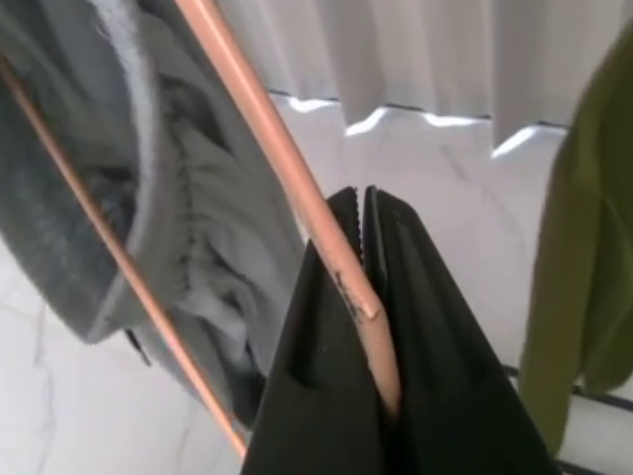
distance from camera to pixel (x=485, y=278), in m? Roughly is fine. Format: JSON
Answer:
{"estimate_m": 1.3}
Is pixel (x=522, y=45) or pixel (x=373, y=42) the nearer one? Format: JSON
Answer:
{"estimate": "pixel (x=522, y=45)"}
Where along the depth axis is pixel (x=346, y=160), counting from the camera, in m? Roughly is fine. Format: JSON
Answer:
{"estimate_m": 1.6}
